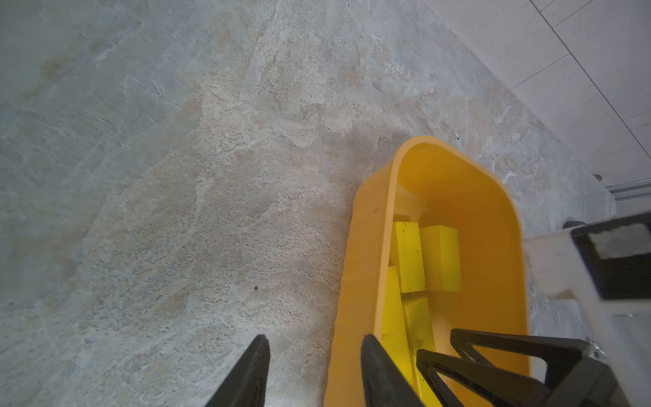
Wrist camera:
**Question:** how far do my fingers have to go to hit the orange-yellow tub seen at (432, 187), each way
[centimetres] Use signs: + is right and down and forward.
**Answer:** (11.8, -0.6, 15.4)

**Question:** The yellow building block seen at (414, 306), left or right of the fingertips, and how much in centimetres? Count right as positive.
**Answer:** 8.5

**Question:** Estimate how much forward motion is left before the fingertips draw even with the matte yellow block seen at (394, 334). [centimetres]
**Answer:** 5.7

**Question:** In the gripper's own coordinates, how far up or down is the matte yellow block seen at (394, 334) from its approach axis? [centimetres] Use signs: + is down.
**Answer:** 7.2

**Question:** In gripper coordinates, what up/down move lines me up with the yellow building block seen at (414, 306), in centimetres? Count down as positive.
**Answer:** 6.9

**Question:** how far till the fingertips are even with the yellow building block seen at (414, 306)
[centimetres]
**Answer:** 8.0

